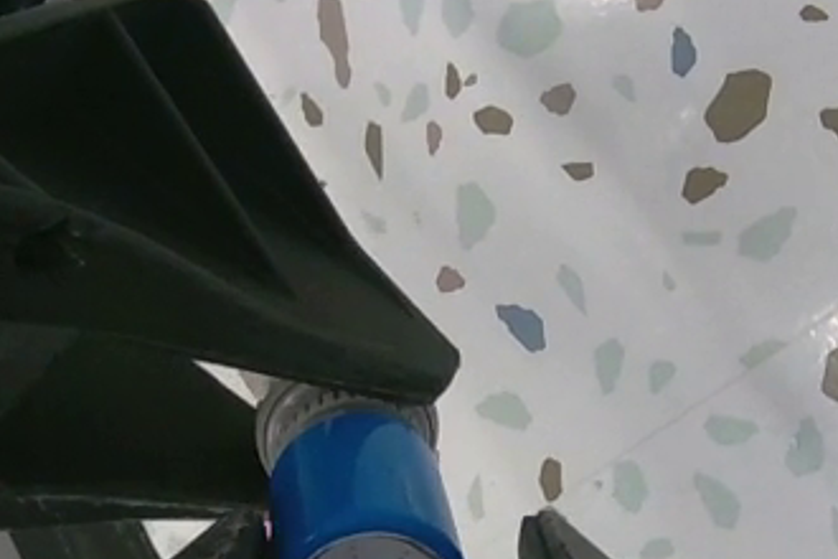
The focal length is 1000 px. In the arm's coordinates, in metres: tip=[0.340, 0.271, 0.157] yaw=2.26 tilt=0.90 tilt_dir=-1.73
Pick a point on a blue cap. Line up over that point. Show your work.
Blue cap: pixel (361, 539)
Where the gripper would land: (391, 524)
Offset right in the image ~ 0.008 m, ignoring height (the point only appears left of the landing spot because of the viewpoint)
Offset up in the image ~ 0.005 m
Image right, in the arm's axes = (cos(yaw), sin(yaw)) = (cos(2.26), sin(2.26)) = (-0.636, 0.772)
Image up, in the arm's axes = (-sin(yaw), cos(yaw)) = (-0.772, -0.636)
Move = offset right * image right + offset up * image up = 0.008 * (-0.636, 0.772) + 0.005 * (-0.772, -0.636) = (-0.009, 0.003) m
Target = tip + move = (0.340, 0.271) + (-0.009, 0.003) = (0.331, 0.274) m
Length of the move = sqrt((-0.009)**2 + 0.003**2) = 0.009 m
Lined up to begin with (within 0.02 m)? 0.009 < 0.02, so yes
